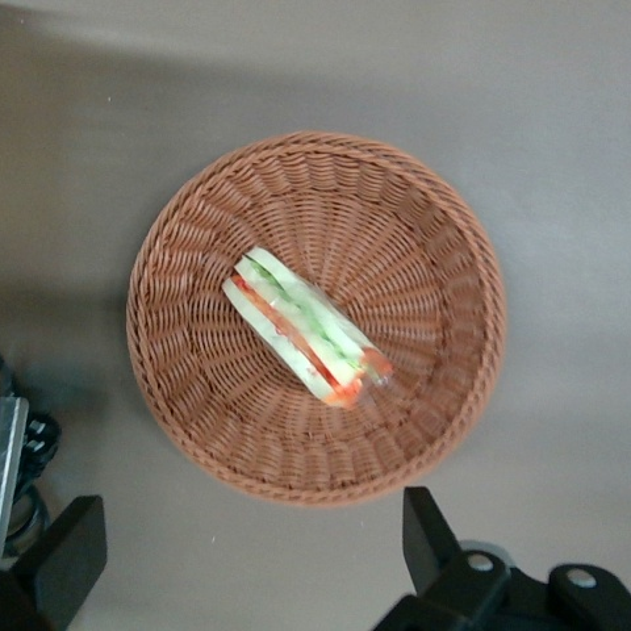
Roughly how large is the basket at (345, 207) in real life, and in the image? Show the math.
Physical span ≈ 29.1 cm
Edges: (128, 319), (504, 319)
Span in pixels = 504 − 128 = 376 px
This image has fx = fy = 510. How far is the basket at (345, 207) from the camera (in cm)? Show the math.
Depth = focal length × physical span ÷ span in pixels = 510 × 29.1 ÷ 376 = 39.5 cm
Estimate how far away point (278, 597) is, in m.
0.488
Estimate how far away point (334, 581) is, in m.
0.488
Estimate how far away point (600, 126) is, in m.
0.436
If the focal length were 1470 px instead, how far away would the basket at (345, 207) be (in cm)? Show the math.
Depth = focal length × physical span ÷ span in pixels = 1470 × 29.1 ÷ 376 = 113.8 cm
